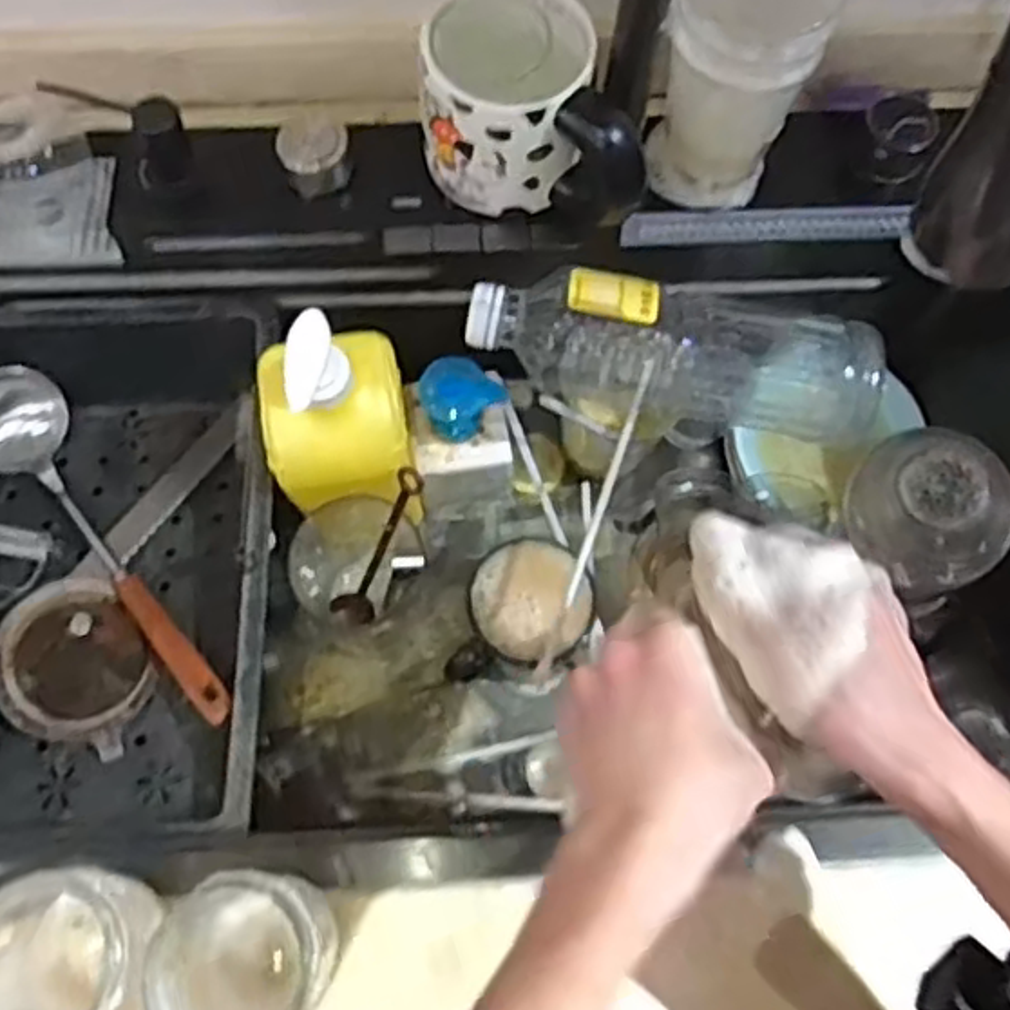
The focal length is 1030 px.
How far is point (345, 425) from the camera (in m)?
0.602
